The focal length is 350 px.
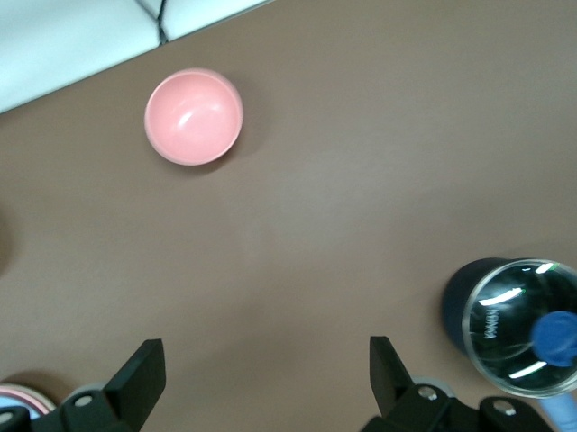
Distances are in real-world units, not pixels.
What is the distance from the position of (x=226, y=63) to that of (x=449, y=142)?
36.7 cm

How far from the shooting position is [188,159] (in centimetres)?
52.3

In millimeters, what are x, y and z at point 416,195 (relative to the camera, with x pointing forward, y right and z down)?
(531, 191, -33)

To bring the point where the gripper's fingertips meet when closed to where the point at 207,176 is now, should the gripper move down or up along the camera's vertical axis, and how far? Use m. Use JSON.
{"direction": "up", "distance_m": 0.123}

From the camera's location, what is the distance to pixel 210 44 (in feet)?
1.801

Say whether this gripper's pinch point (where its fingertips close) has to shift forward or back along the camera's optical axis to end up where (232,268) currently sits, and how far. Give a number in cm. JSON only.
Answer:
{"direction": "forward", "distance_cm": 37.0}

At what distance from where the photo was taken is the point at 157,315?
53.5 centimetres

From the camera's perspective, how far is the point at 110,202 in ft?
1.782

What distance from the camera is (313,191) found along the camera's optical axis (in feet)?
1.754

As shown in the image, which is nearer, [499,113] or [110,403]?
[110,403]

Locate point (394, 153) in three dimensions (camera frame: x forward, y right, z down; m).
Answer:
(0.534, 0.159, -0.098)

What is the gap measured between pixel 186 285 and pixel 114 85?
338 mm

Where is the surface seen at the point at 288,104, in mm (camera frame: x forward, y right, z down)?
(541, -4, -175)

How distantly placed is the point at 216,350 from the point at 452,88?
541mm

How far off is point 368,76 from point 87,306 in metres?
0.565

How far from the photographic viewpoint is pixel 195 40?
0.550 meters

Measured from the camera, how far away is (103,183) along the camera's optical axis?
0.545m

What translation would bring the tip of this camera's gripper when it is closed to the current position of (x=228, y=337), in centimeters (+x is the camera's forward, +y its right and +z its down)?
(36.7, -8.4, 12.4)

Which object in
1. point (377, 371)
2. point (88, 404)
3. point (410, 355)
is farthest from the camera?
point (410, 355)

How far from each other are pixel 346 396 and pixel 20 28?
69.9 centimetres

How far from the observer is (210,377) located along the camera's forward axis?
52.9 cm

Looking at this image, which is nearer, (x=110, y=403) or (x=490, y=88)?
(x=110, y=403)

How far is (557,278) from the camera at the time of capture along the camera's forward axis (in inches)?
17.14

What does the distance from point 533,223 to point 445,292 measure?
17.2 centimetres

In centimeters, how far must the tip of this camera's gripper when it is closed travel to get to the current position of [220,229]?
38.7

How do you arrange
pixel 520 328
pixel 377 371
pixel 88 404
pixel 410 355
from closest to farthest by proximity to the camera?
pixel 88 404 < pixel 377 371 < pixel 520 328 < pixel 410 355

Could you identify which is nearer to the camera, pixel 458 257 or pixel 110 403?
pixel 110 403
